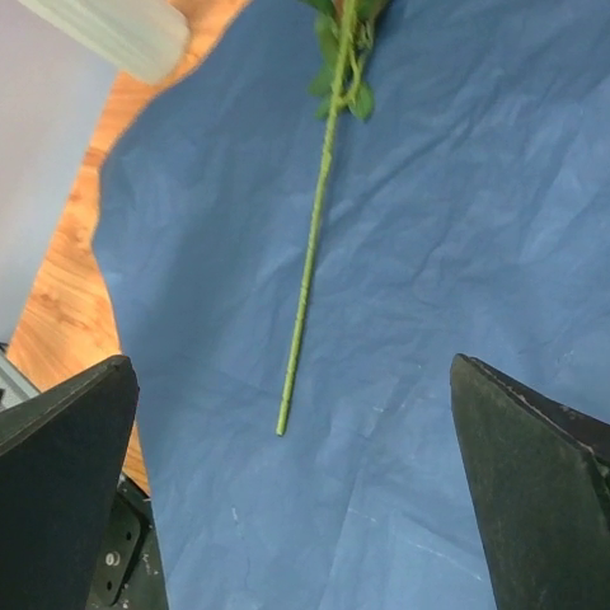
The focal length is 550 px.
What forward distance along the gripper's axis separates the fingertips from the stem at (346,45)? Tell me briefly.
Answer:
Around 30.0 centimeters to go.
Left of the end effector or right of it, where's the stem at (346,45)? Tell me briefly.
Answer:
The answer is right.
